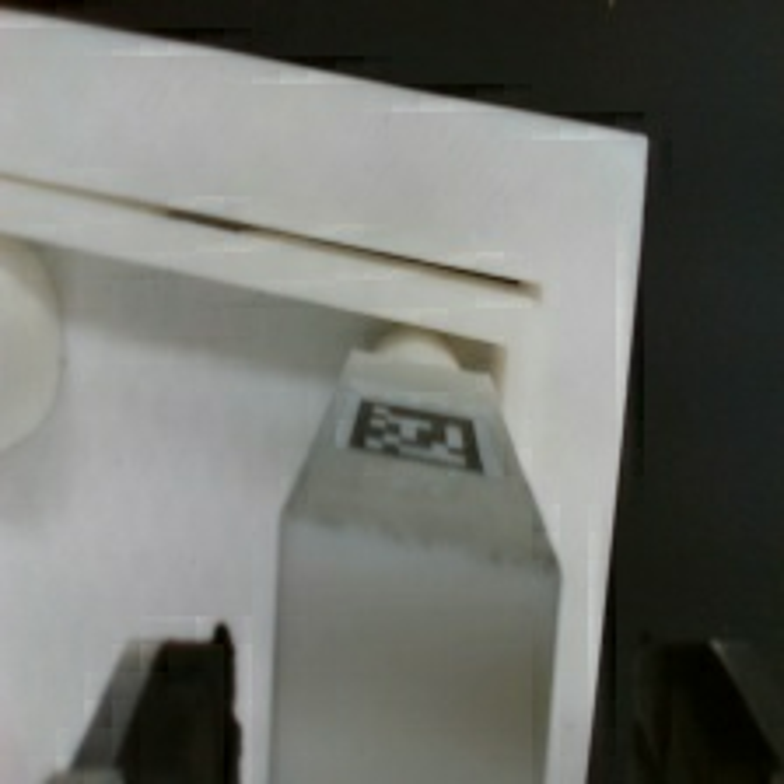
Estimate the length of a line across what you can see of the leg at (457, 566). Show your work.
True size ≈ 3.1 cm
Endpoints: (282, 560), (559, 571)
Size in pixels = √((559 - 282)² + (571 - 560)²) = 277 px
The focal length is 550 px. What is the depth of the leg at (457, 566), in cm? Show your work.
Depth = focal length × true size / size in pixels = 550 × 3.1 / 277 = 6.2 cm
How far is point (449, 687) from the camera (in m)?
0.063
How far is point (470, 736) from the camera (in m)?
0.064
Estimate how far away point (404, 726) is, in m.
0.063
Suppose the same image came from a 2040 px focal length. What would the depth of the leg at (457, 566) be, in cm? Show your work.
Depth = focal length × true size / size in pixels = 2040 × 3.1 / 277 = 22.8 cm
